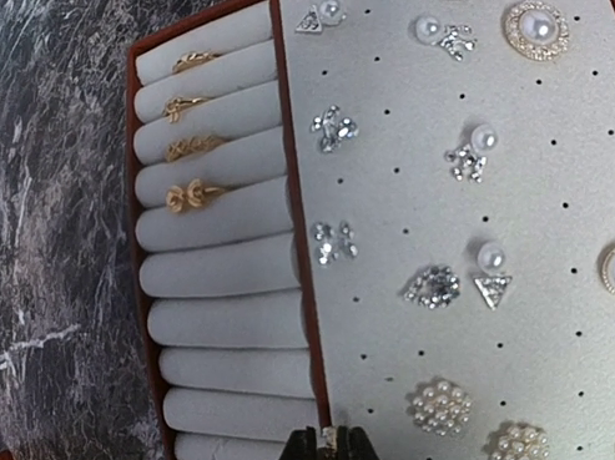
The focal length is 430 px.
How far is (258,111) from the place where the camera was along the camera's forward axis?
4.57 inches

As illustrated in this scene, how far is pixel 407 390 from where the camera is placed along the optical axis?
0.096 meters

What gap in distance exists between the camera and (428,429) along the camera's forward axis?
9.3 cm

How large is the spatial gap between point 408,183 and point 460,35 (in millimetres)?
39

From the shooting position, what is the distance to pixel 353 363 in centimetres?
10.1

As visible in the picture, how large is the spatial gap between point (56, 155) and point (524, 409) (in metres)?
0.221

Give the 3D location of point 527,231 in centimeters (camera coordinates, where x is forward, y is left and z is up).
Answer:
(8.5, -4.8, 0.0)

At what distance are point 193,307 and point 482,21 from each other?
0.113 meters

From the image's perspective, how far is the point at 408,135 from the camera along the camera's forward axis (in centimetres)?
9.6

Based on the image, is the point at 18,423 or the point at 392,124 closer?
the point at 392,124

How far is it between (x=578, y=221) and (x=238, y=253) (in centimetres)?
8.7

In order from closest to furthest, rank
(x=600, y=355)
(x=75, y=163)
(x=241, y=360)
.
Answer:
(x=600, y=355), (x=241, y=360), (x=75, y=163)

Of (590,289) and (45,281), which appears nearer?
(590,289)

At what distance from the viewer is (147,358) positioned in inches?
5.56

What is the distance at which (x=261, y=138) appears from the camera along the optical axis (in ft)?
0.377

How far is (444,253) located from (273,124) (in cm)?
5.7

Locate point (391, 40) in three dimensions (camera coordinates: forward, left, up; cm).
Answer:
(9.8, -2.1, 4.7)

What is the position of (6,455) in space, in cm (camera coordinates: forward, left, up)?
(22.3, 21.4, -16.1)

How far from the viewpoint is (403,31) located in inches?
3.80

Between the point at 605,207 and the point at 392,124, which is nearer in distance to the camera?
the point at 605,207

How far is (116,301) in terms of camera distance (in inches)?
6.66

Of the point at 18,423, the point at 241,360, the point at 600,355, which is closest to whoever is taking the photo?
the point at 600,355

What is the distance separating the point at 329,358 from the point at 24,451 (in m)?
0.254
